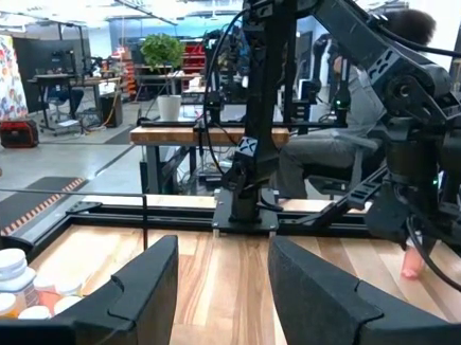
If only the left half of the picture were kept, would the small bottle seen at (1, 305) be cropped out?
no
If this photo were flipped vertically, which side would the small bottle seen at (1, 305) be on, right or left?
left
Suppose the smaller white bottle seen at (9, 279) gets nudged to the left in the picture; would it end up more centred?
no
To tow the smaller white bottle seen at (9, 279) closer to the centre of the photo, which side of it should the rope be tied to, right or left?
right
